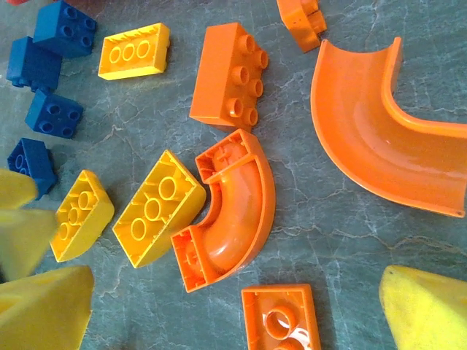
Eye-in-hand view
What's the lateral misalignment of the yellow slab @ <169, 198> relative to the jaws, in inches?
Roughly 1.5 in to the left.

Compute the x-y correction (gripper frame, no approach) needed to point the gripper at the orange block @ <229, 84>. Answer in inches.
Move the gripper 0.1 in to the left and 2.0 in up.

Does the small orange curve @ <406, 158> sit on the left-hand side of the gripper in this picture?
no

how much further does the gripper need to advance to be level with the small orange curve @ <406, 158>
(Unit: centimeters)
Around 3.4 cm forward.

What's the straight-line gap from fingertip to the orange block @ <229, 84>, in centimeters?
8.9 cm.

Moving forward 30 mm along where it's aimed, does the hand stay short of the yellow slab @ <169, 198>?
yes

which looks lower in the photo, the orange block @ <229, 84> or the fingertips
In the photo, the fingertips appear lower than the orange block @ <229, 84>.

